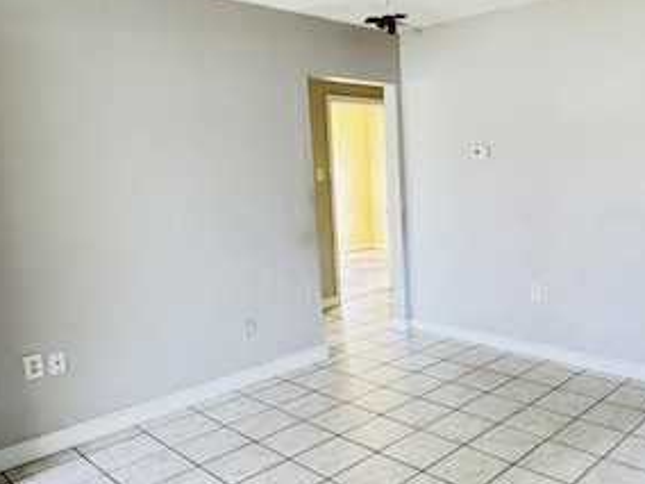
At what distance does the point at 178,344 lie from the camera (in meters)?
3.64

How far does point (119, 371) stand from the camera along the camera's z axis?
3478mm

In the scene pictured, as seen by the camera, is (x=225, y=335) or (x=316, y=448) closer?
(x=316, y=448)

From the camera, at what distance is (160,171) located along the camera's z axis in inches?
138

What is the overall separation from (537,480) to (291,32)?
3032 mm

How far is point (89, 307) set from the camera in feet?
11.0

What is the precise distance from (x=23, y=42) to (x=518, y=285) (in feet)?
10.1

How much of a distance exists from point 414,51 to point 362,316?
239cm

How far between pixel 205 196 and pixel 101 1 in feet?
3.63

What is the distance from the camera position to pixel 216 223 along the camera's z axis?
3.73 metres

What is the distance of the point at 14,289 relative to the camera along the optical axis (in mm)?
3162

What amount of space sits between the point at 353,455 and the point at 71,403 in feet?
4.85

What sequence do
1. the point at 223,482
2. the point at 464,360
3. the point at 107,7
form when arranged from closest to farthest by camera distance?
the point at 223,482 < the point at 107,7 < the point at 464,360

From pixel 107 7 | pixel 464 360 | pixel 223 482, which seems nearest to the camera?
pixel 223 482

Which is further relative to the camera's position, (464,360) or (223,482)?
(464,360)

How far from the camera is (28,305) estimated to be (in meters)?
3.20

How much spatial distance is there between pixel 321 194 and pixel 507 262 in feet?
7.53

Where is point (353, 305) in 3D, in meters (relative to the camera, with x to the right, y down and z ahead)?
(0.35, 0.63, 5.89)

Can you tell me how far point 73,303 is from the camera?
10.9 feet

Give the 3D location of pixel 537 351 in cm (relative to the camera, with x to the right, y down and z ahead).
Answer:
(150, 76, 387)

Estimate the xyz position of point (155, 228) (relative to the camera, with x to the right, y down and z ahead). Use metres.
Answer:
(-0.86, -0.08, 3.53)

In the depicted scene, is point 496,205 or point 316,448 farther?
point 496,205

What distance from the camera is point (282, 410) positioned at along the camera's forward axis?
3.48 meters
